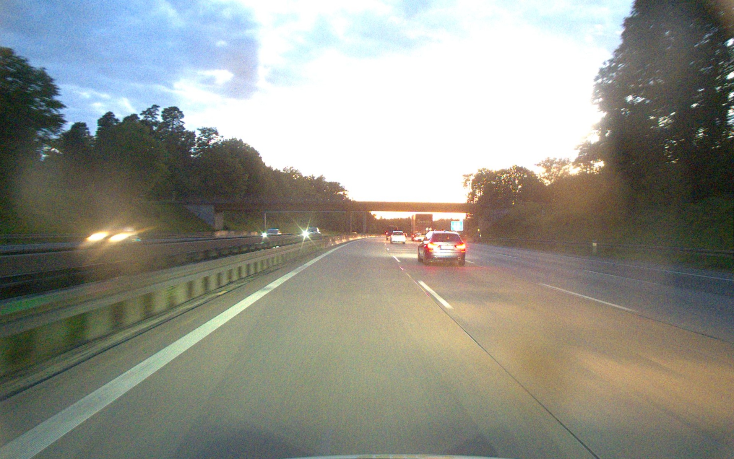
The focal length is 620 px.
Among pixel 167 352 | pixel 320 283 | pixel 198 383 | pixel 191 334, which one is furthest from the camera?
pixel 320 283

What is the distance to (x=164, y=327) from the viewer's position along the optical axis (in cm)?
912

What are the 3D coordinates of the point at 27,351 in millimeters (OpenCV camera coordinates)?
(-3912, 1358, 6989)

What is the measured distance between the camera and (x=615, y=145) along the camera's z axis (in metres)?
64.9

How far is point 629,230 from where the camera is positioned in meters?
48.7

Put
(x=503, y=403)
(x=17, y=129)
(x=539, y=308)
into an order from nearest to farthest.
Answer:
1. (x=503, y=403)
2. (x=539, y=308)
3. (x=17, y=129)

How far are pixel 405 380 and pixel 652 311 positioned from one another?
7656 mm

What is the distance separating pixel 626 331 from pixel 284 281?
989 centimetres

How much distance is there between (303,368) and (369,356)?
1.01 m

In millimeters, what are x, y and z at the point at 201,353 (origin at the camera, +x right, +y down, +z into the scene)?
(-2045, 1445, 7348)

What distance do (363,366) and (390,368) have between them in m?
0.33

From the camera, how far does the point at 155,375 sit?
618cm

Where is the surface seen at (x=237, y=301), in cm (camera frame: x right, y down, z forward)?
(-272, 145, 1242)

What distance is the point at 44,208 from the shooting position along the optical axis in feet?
209

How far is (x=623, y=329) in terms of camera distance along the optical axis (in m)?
9.74

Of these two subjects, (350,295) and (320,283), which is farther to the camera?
(320,283)

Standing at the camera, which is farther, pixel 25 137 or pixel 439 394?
pixel 25 137

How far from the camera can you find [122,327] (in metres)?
9.30

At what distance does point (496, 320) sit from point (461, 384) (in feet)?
14.7

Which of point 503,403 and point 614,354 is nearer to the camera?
point 503,403

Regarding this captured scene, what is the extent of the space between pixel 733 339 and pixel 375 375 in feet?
18.7

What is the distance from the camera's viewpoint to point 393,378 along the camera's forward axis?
6.24 metres

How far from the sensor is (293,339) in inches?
326
